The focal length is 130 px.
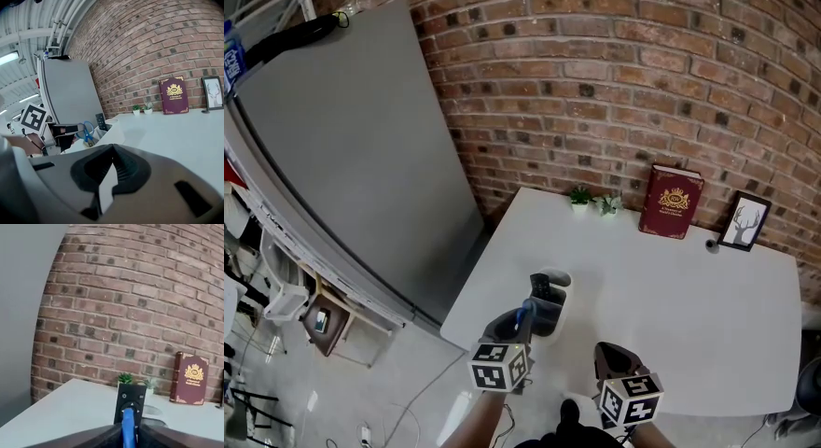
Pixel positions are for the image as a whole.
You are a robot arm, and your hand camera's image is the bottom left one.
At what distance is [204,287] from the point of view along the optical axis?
55.4cm

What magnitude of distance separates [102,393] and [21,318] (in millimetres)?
426

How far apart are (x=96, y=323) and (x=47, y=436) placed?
47.3cm

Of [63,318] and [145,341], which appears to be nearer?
[145,341]

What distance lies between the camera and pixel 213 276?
1.814 feet

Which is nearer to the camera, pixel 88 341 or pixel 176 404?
pixel 176 404

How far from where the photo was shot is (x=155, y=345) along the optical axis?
562 mm

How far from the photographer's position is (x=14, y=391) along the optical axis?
1.408 feet

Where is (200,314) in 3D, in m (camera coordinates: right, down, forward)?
(0.431, -0.122, 0.548)

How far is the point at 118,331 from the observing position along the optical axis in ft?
1.911

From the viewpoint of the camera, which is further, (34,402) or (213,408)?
(34,402)

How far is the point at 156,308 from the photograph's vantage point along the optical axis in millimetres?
571

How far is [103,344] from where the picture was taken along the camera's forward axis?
23.03 inches

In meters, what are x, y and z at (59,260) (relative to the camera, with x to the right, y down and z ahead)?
(-0.277, -0.398, 0.636)

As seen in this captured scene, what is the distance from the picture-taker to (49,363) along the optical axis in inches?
23.91

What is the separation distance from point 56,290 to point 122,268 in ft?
1.080

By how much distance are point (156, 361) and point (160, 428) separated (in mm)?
507
